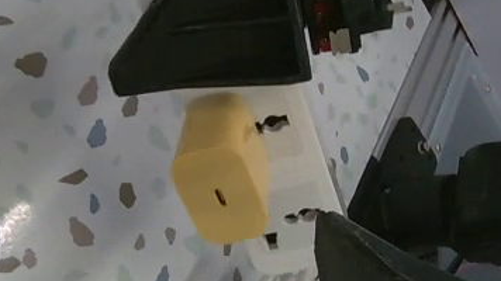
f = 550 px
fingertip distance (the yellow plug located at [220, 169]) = 4.7 centimeters
